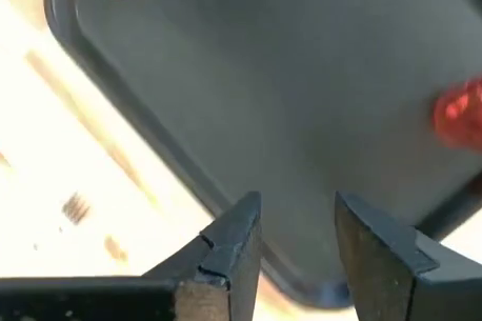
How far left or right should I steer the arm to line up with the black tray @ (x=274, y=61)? It comes to 0.2 in to the left.
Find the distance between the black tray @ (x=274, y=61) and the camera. Estimated at 13.7 in.
